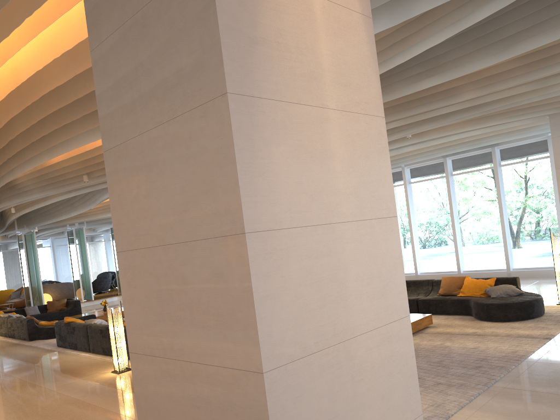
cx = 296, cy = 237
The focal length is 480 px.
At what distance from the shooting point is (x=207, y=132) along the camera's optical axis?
89.0 inches

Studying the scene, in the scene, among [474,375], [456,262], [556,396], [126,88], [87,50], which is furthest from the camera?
[456,262]

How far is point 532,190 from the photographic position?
12.5m

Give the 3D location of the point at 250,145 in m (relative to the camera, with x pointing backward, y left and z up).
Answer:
(-2.21, 0.21, 0.42)

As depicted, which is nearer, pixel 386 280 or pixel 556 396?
pixel 386 280

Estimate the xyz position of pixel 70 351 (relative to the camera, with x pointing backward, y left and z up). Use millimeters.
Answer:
(-10250, 4776, -2408)

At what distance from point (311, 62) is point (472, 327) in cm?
639

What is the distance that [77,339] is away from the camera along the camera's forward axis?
10.2 m

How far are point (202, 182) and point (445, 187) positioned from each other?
12757 mm

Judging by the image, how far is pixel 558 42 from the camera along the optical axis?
19.3 ft

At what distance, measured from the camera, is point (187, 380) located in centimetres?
257

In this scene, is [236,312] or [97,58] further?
[97,58]

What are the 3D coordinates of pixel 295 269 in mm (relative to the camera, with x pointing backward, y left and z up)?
(-2347, 6, -154)

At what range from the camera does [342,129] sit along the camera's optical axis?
8.90ft

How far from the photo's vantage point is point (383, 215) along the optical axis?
2.93m

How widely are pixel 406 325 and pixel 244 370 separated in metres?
1.20

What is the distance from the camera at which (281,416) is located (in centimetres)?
220

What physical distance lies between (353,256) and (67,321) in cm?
967

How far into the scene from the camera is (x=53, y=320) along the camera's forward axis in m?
16.3

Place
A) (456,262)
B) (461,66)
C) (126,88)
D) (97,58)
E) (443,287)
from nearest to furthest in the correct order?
(126,88)
(97,58)
(461,66)
(443,287)
(456,262)

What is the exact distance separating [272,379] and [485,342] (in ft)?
18.0

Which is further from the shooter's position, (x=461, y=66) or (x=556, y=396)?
(x=461, y=66)

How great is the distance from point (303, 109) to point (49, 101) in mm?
4853
